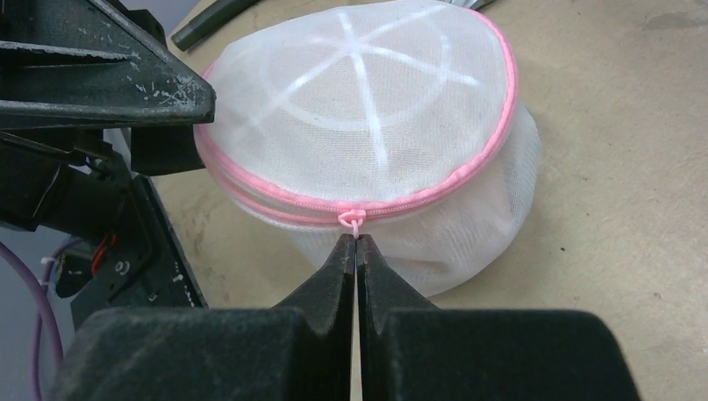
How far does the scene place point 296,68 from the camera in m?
0.173

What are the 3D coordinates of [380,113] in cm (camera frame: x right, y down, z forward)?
(1.1, -3.6, 15.9)

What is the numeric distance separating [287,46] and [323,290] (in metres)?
0.133

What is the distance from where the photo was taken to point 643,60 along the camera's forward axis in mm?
232

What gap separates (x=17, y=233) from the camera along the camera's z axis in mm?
523

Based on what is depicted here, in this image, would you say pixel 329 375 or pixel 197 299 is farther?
pixel 197 299

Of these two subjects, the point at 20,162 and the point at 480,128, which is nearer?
the point at 480,128

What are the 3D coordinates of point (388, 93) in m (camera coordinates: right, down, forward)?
(0.015, -0.046, 0.163)

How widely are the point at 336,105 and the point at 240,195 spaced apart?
0.055 m

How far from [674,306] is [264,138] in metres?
0.208

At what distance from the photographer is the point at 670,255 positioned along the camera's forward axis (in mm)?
187

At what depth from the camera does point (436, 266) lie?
17.5 centimetres

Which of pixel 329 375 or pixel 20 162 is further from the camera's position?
pixel 20 162

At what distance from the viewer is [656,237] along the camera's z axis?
193mm

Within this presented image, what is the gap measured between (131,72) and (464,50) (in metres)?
0.134

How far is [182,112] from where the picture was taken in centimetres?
13.5

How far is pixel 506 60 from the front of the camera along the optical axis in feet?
0.539

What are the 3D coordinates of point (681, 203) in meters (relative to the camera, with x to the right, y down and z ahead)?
(0.171, 0.001, 0.194)

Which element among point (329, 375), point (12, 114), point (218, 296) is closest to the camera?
point (329, 375)

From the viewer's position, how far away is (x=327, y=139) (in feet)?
0.515

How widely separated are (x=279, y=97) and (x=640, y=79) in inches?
8.62

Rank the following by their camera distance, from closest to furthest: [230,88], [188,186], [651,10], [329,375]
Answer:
[329,375] < [230,88] < [651,10] < [188,186]

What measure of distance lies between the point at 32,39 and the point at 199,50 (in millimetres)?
401
